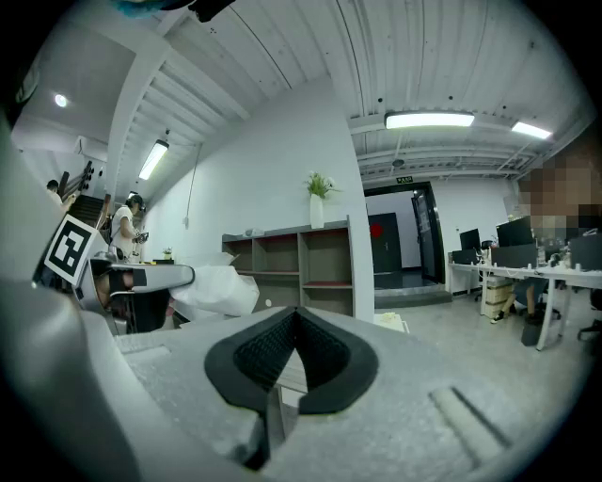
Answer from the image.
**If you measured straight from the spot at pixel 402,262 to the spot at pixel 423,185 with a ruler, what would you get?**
About 2046 millimetres.

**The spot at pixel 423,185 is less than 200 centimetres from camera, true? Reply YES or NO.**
NO.

